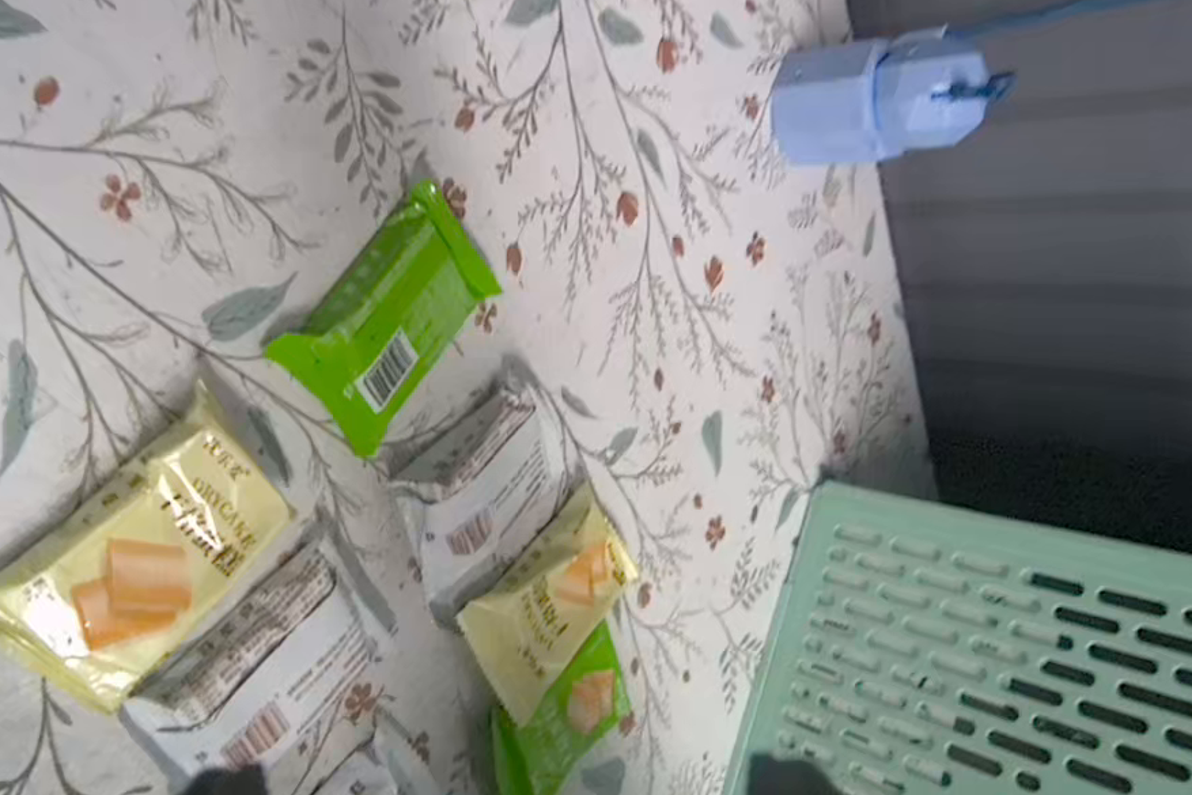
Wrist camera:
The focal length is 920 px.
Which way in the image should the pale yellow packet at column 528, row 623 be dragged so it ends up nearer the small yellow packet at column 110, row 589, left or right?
left

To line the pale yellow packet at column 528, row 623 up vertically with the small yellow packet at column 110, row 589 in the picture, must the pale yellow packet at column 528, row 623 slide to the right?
no

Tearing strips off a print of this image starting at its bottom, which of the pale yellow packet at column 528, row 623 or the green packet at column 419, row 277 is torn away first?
the pale yellow packet

